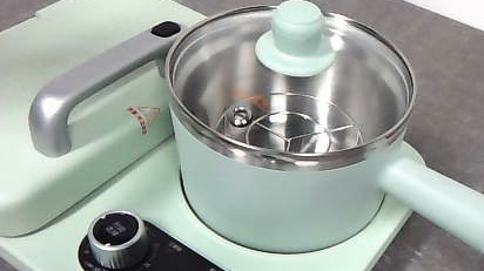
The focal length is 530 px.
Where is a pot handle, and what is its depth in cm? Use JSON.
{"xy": [55, 100], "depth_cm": 33.0}
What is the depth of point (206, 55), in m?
0.37
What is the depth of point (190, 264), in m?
0.34
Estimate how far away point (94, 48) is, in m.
0.43
